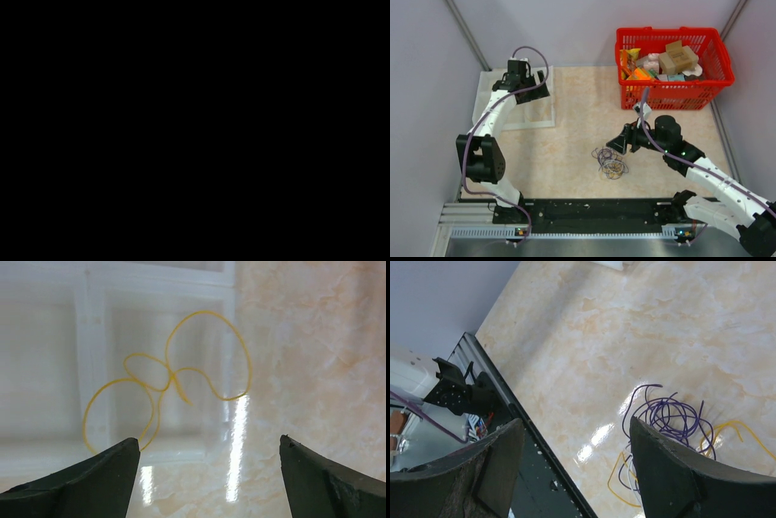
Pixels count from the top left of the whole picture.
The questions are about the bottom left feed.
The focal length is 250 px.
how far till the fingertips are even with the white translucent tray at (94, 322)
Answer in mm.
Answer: 98 millimetres forward.
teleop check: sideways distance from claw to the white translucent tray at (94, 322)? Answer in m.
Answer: Just about 0.091 metres to the left.
